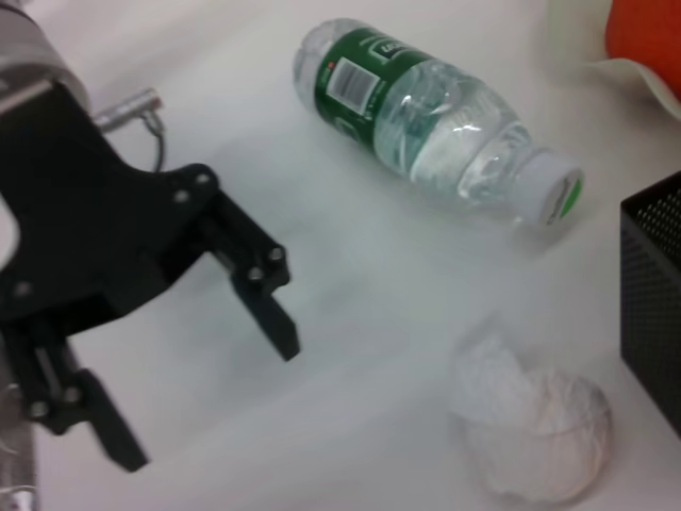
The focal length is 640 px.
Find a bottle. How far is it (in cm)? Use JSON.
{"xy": [436, 118], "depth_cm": 30.6}
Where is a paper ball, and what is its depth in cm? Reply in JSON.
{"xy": [532, 431], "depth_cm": 26.2}
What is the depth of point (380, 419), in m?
0.285
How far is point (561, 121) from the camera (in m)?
0.343
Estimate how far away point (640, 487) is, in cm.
23.9
